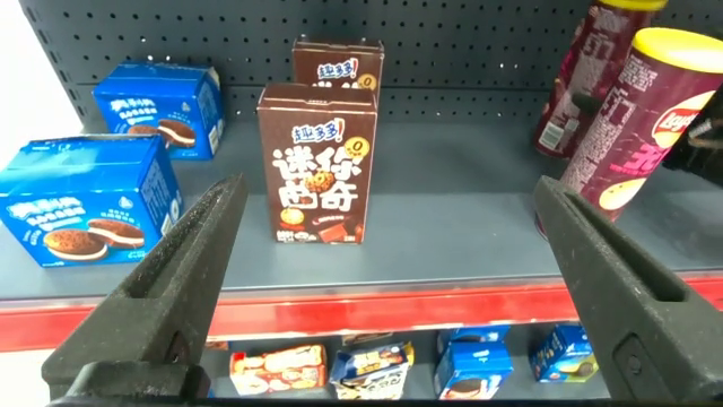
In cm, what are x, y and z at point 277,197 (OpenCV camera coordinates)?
(-7.5, -0.9, 33.0)

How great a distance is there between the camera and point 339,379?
52.5cm

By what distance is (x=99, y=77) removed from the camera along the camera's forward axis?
45.8 cm

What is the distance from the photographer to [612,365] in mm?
88

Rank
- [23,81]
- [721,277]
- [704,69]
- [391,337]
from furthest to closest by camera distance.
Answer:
1. [391,337]
2. [23,81]
3. [721,277]
4. [704,69]

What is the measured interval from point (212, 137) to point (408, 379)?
0.540 meters

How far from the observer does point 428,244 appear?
38.7cm

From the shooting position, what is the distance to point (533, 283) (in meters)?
0.364

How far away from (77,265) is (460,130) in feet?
1.619

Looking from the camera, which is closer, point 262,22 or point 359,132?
point 359,132

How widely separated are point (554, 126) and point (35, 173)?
20.90 inches

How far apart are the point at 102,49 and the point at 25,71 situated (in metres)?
0.110

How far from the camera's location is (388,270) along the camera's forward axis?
35.8 cm

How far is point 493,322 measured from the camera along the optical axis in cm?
36.8

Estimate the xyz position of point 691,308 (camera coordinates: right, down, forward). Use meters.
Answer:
(0.071, 0.022, 0.078)

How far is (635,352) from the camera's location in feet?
0.266

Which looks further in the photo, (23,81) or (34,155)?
(23,81)

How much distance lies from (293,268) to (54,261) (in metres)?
0.210

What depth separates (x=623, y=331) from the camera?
0.278ft

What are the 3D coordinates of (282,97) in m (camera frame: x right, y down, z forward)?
(-0.060, -0.085, 0.285)

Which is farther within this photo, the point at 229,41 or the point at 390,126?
the point at 390,126

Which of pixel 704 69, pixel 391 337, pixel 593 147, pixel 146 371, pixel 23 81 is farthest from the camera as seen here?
pixel 391 337

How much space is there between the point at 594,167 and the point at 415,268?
18.8 cm
